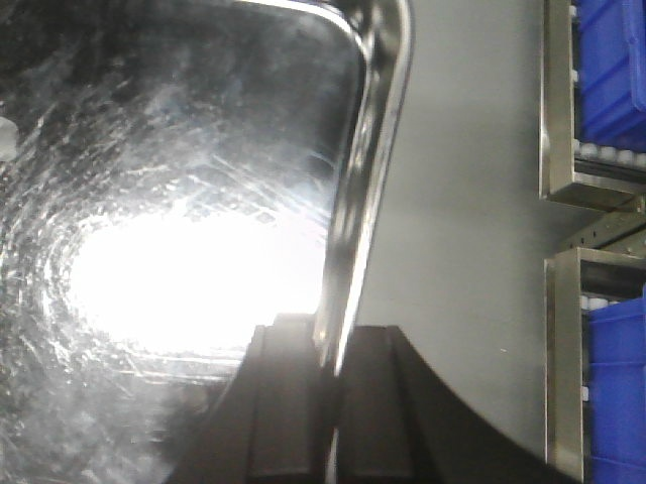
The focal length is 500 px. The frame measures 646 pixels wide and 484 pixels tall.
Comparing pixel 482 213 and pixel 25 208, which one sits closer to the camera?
pixel 25 208

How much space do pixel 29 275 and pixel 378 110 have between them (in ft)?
0.462

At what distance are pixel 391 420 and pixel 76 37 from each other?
18.7cm

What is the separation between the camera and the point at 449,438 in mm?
74

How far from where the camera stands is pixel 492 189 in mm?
1192

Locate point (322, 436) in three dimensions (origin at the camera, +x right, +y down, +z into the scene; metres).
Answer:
(0.000, 0.039, 0.092)

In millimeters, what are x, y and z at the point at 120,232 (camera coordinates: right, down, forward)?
(-75, 3, 186)

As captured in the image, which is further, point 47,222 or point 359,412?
point 47,222

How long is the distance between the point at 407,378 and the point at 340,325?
1.06 inches

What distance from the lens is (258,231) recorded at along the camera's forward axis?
0.190m

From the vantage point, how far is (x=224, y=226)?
190 mm

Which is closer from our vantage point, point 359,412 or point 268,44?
point 359,412

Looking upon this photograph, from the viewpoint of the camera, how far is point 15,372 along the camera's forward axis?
6.87 inches

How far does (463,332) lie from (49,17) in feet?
3.465

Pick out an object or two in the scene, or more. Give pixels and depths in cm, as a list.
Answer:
- silver tray (172,202): 19.0 cm

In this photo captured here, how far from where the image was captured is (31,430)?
17.1cm

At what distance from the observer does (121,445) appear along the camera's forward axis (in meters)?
0.172

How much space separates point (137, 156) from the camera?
19.1cm
